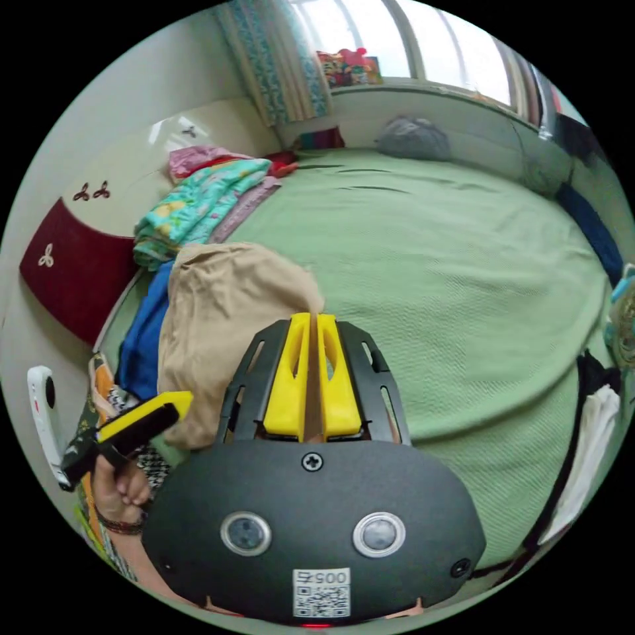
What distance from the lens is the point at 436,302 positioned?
10.09 inches

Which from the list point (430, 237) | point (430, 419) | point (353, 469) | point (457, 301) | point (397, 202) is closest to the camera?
point (353, 469)

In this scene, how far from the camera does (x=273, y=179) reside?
0.648 metres

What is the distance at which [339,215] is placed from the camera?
1.425 feet

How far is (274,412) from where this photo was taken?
63mm

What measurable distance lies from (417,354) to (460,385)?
73 mm

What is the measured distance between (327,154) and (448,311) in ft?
3.738

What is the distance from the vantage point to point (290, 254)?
0.387 meters

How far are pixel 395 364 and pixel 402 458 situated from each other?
0.619 feet

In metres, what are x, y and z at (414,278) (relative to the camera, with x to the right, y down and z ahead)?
(0.161, -0.072, 0.285)

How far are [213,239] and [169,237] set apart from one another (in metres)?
0.144

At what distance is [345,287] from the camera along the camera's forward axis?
0.993ft

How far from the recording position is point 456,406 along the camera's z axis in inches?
6.83

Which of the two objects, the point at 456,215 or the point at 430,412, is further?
the point at 456,215

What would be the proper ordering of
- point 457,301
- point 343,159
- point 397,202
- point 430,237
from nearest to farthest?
point 457,301, point 430,237, point 397,202, point 343,159

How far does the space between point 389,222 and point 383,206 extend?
95 mm

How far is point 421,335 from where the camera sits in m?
0.236

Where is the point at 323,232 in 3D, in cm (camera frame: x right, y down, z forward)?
(1.0, -20.8, 40.6)

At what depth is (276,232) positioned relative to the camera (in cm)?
46.0

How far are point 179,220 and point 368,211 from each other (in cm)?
52.4

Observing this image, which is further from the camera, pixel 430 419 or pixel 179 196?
pixel 179 196

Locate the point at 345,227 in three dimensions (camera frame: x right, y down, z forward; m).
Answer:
(0.061, -0.220, 0.399)

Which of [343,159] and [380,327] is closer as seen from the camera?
[380,327]
